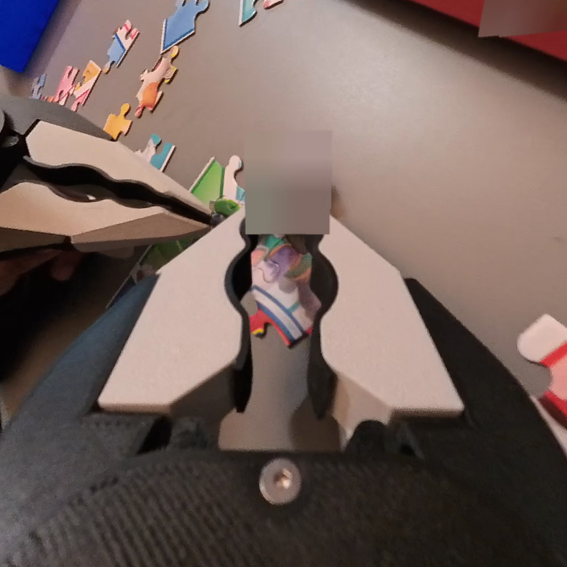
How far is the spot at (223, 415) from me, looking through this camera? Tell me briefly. Estimated at 7.7 centimetres.
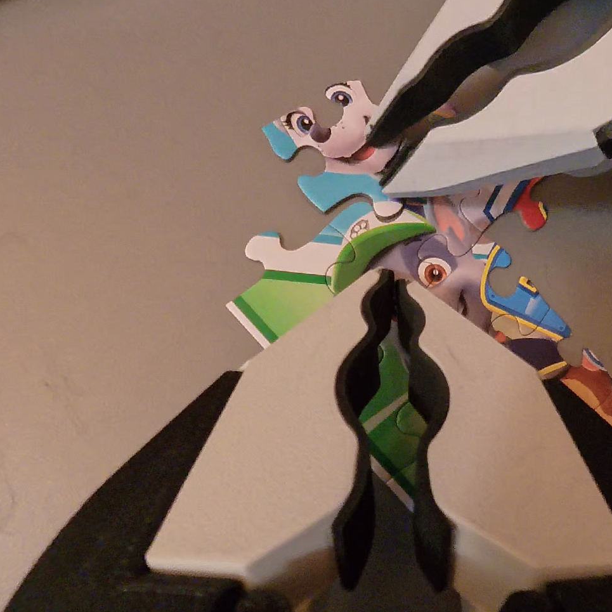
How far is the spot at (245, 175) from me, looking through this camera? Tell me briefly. Estimated at 16.1 centimetres.
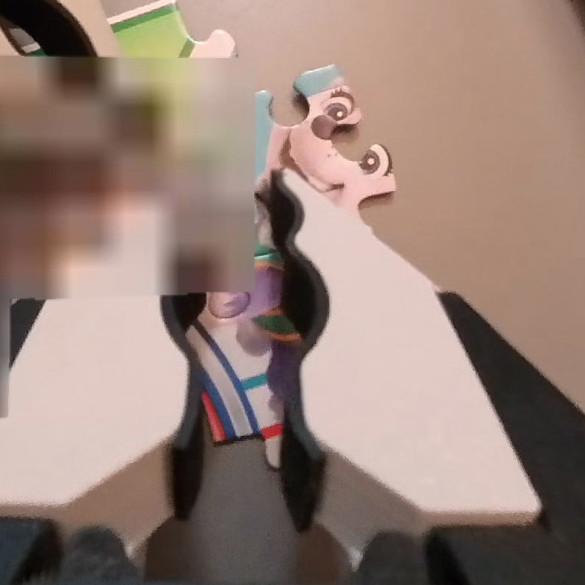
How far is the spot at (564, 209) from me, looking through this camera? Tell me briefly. Estimated at 16.5 centimetres.
